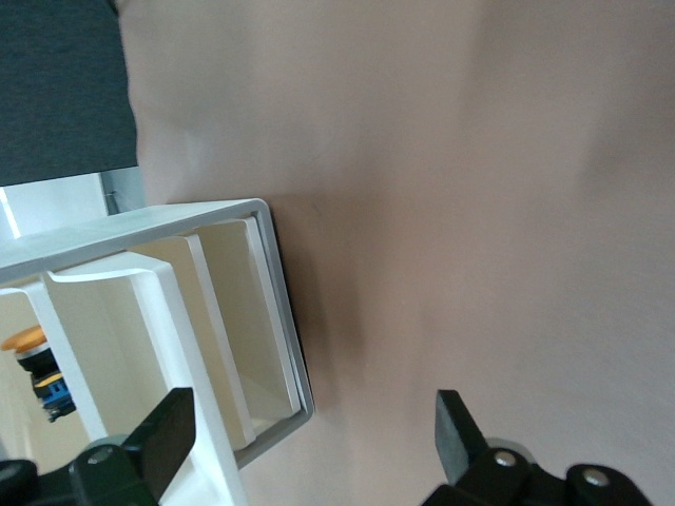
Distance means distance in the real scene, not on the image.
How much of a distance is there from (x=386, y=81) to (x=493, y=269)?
149 mm

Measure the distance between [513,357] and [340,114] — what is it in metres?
0.23

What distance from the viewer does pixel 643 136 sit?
0.19 metres

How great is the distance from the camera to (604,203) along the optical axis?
20.7 cm

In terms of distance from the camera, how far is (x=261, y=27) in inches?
14.74

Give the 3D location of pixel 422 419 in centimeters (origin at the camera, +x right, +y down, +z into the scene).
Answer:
(7.3, 14.4, 36.4)

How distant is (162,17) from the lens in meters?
0.52

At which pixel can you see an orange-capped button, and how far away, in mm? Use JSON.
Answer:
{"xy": [26, 349], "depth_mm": 329}

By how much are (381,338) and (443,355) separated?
0.225ft

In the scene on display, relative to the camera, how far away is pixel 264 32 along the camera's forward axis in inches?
14.64

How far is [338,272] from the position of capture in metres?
0.40

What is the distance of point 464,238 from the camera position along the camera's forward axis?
0.28 meters

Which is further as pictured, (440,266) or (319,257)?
(319,257)

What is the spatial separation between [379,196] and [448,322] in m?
0.11

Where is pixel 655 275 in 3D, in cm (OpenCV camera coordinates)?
(15.5, 0.9, 20.0)

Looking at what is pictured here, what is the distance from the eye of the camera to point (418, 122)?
10.90 inches

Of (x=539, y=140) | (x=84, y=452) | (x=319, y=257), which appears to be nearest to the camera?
(x=84, y=452)

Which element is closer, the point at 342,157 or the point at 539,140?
the point at 539,140
